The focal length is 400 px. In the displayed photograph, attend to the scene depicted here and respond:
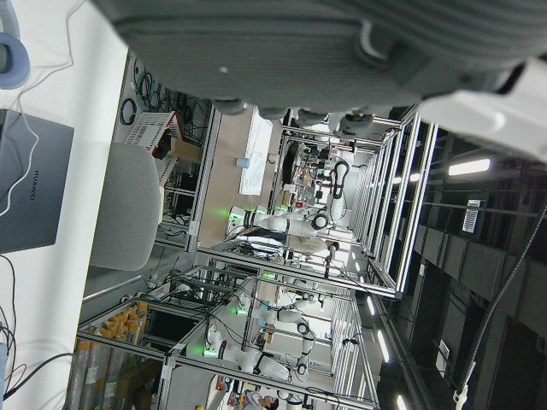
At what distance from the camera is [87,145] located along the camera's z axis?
100.1cm

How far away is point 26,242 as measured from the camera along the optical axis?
0.924 m

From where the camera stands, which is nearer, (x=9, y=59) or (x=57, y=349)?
(x=9, y=59)

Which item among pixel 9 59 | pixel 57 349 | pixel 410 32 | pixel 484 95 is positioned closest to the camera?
pixel 410 32

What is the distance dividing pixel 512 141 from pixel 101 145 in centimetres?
106.3

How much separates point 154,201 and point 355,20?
113.9 cm

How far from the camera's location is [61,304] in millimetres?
1015

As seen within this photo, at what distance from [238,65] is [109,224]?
1.174 meters

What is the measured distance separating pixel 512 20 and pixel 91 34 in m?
1.083

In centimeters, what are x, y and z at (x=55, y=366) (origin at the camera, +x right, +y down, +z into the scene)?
(-57.0, 42.7, 102.7)

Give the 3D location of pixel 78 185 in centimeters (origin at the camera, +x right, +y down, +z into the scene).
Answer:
(-49.6, -4.4, 99.7)

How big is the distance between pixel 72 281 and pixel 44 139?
1.205 feet

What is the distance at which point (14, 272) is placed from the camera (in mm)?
925

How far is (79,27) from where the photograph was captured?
93.8cm

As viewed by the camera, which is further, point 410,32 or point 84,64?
point 84,64

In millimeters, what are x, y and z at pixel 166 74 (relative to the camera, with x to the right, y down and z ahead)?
(-31, -37, 114)

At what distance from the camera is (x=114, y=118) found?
1.051 m

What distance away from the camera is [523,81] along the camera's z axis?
0.328 feet

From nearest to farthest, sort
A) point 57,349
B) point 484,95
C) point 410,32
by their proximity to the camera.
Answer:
point 410,32 < point 484,95 < point 57,349

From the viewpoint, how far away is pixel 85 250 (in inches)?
40.98

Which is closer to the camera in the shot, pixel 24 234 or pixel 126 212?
pixel 24 234

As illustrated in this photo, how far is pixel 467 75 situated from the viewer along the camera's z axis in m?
0.090
